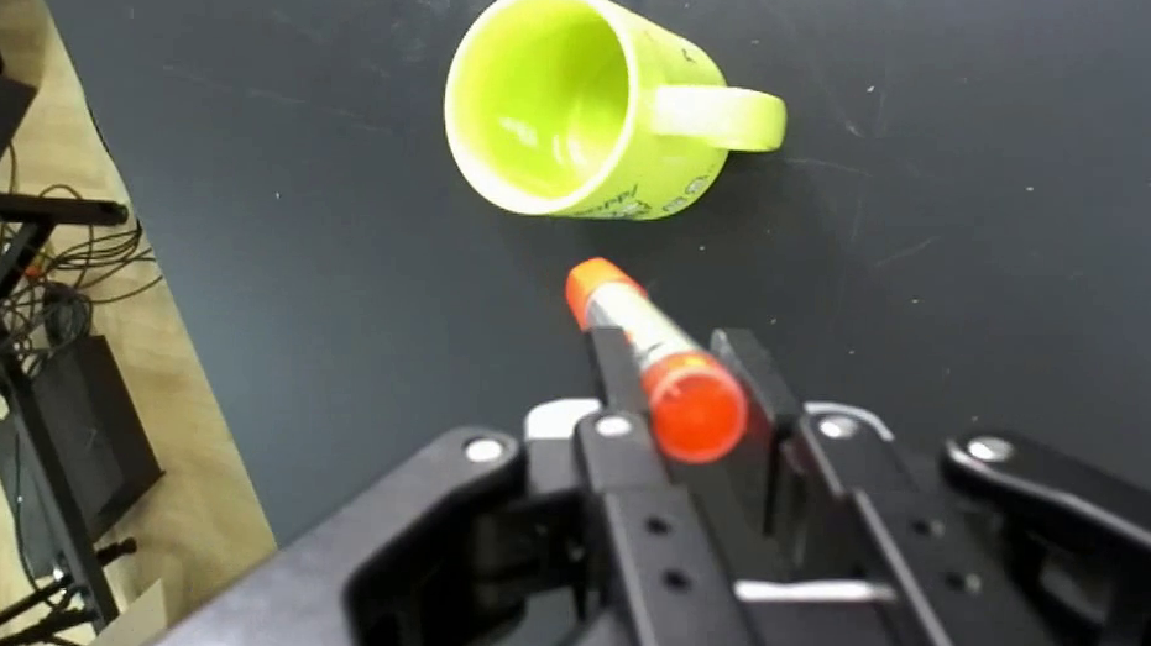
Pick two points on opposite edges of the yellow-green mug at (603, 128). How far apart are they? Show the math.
Real size ≈ 12.4 cm
Edge pixels: (455, 54), (713, 183)
Size in pixels = sqrt((713 - 455)^2 + (183 - 54)^2) = 288 px
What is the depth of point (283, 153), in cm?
56.3
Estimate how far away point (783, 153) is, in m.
0.39
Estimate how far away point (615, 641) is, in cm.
8.8
